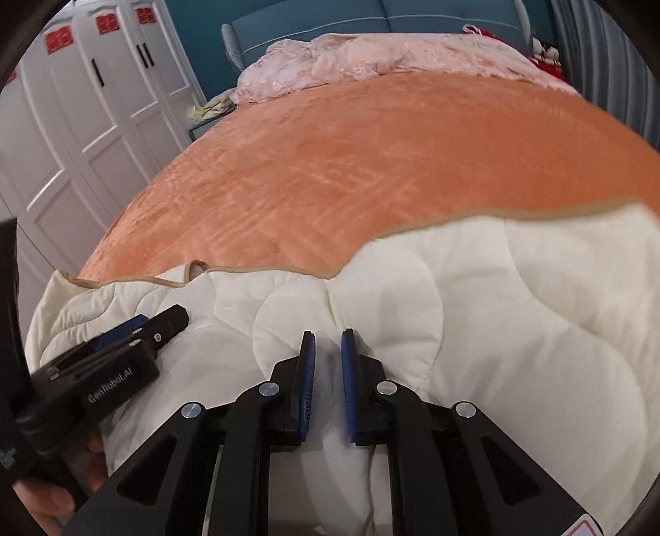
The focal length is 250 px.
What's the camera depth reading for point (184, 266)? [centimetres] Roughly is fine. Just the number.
21

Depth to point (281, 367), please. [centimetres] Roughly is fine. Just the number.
9

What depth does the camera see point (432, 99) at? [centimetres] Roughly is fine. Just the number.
44

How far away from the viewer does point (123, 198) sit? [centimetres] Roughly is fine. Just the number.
94

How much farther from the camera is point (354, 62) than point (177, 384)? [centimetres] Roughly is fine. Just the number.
69

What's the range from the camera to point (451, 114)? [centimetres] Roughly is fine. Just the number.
36

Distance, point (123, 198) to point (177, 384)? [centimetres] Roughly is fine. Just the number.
138

